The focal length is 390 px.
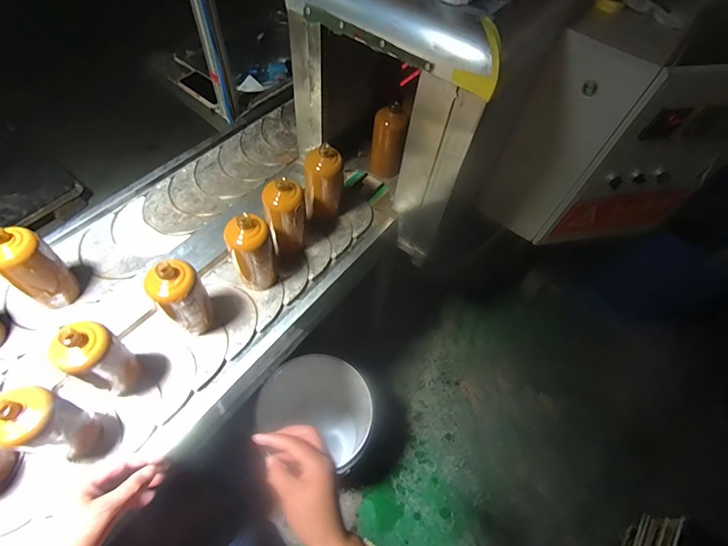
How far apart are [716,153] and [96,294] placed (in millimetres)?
1352

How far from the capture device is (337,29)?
0.676m

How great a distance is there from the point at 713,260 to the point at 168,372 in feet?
5.137

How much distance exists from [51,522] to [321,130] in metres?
0.851

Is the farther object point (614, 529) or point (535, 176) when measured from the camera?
point (614, 529)

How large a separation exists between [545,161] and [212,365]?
2.748 feet

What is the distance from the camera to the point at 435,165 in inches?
30.43

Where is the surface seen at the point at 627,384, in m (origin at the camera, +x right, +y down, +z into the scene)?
(0.888, 0.376, 1.328)

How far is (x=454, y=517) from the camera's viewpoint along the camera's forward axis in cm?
120.5

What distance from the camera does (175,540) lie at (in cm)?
100.4

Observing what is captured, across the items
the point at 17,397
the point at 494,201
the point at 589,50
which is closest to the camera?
the point at 17,397

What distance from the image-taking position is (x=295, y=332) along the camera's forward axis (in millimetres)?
806

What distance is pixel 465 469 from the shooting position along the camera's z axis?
4.235 feet

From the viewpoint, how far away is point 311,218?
932 mm

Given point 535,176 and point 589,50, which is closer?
point 589,50

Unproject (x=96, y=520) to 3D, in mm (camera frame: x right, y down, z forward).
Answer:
(-269, 249, 395)

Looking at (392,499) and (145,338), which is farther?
(392,499)

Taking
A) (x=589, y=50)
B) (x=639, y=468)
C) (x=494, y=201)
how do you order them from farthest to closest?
(x=639, y=468)
(x=494, y=201)
(x=589, y=50)

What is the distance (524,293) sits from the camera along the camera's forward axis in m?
1.544

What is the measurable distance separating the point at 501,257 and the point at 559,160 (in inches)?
27.24

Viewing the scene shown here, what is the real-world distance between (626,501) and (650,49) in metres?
1.211

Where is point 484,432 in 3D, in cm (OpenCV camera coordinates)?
(43.8, 58.3, 143.4)

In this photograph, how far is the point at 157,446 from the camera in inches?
25.58
